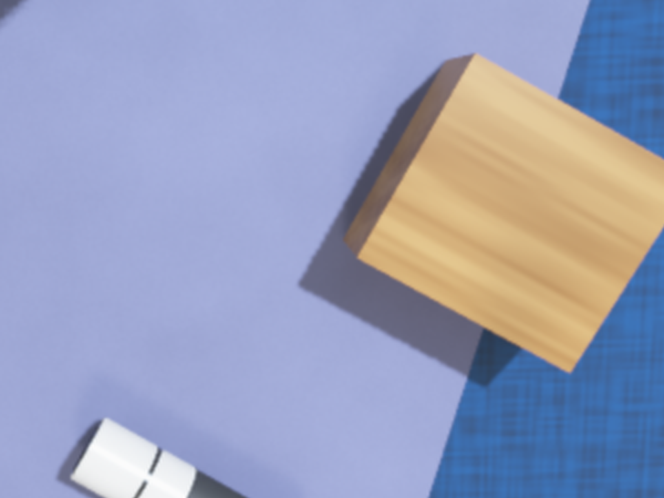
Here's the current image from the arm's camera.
So how far away from us is the block near (514, 209) in this picture (meters)? Roughly is fine. Use a full sentence. The range from the camera to the block near (514, 209) is 0.16 m.
How far into the scene is the spot at (71, 74), counting from the camera (meters)? Roughly is fine. Use a full sentence. The scene depth at the spot at (71, 74) is 0.17 m.
How much distance separates the camera from the spot at (288, 27) (meters)? Roughly is fine. Use a full sentence. The estimated depth of the spot at (288, 27) from the camera is 0.17 m.
Find the real distance, not the image one, between the spot at (151, 151) and the block near (514, 209). (in meters) Roughly is fine. Use a full sentence. The vector from the spot at (151, 151) to the block near (514, 209) has a length of 0.07 m.
Measure the straight-line distance from the spot at (428, 89) to the spot at (288, 27). (in meters) Roughly is fine. Use a full sentence. The 3D distance between the spot at (428, 89) and the spot at (288, 27) comes to 0.03 m.
From the camera, how far is the spot at (240, 189) (meters)? Roughly is fine. Use a full sentence. The z-distance from the camera to the spot at (240, 189) is 0.17 m.
